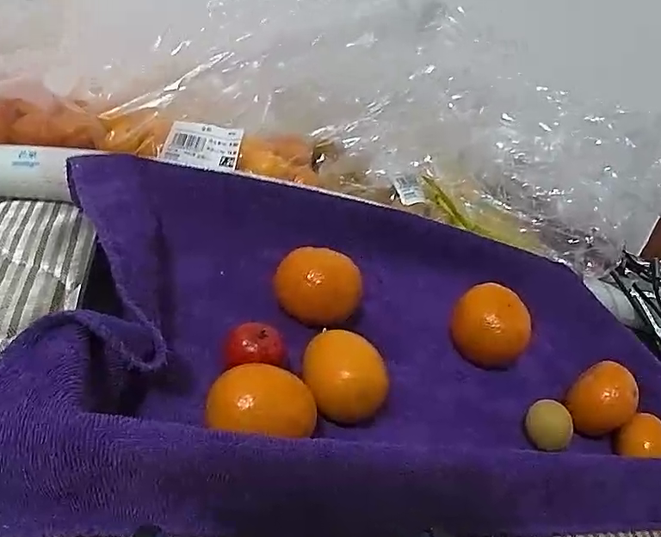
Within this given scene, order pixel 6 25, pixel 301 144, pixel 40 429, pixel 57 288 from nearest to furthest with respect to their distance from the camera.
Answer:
pixel 40 429, pixel 57 288, pixel 6 25, pixel 301 144

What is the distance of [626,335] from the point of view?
0.33 metres

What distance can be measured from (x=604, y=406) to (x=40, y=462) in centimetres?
25.2

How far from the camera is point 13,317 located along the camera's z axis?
19.7 centimetres

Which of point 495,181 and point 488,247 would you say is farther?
point 495,181

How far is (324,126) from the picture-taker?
1.356ft

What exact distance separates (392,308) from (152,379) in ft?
0.50

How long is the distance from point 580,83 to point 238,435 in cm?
56.8

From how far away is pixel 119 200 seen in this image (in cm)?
23.6

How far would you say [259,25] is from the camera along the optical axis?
1.228 ft

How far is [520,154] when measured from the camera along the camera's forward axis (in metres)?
0.44

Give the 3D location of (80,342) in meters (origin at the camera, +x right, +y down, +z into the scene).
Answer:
(-0.074, 0.019, 0.143)

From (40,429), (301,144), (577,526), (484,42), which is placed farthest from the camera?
(484,42)

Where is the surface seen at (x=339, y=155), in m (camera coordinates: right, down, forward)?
(0.008, -0.088, 0.405)

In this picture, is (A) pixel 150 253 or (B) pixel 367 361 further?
(A) pixel 150 253

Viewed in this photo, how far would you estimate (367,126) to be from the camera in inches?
16.39

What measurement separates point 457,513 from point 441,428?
5.7cm

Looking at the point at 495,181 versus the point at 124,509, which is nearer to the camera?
the point at 124,509

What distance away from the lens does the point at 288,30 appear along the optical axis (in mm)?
384

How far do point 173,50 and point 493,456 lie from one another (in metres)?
0.35

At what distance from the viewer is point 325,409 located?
0.19 m

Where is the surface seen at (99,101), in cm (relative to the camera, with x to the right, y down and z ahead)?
(-17.3, -13.9, 37.2)

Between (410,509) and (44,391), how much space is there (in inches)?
4.60
